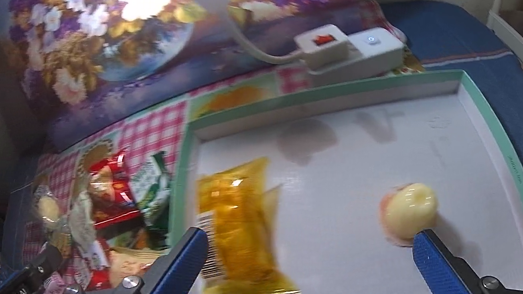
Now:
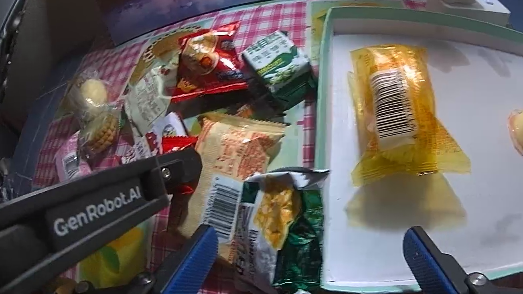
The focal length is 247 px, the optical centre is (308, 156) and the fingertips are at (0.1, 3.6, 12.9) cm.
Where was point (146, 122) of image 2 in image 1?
[85, 243]
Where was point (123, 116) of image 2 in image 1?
[71, 235]
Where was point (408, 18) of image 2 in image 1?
[266, 108]
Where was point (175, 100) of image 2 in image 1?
[97, 226]
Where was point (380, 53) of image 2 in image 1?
[206, 189]
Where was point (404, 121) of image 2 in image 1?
[217, 266]
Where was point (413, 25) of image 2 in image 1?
[273, 113]
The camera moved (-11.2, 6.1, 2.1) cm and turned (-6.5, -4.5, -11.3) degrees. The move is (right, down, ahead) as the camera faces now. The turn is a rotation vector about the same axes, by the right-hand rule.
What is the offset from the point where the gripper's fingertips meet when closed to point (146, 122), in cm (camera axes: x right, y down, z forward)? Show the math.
Match in image 1: (85, 243)
Lens distortion: too large to triangulate
Estimated depth ≈ 20.2 cm
Right of the camera ≈ -15.9 cm
Down from the camera ≈ -3.3 cm
Offset = (right, down, depth) − fingertips = (-15.9, -3.3, 20.2) − (0.1, 3.6, 12.9) = (-16.0, -6.9, 7.3) cm
Between the fingers? no
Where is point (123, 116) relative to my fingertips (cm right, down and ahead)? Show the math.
Match in image 1: (71, 235)
Lens distortion: too large to triangulate
Estimated depth ≈ 20.8 cm
Right of the camera ≈ -19.9 cm
Down from the camera ≈ -4.3 cm
Offset = (right, down, depth) − fingertips = (-19.9, -4.3, 20.8) − (0.1, 3.6, 12.9) = (-20.0, -7.9, 7.9) cm
Between the fingers? no
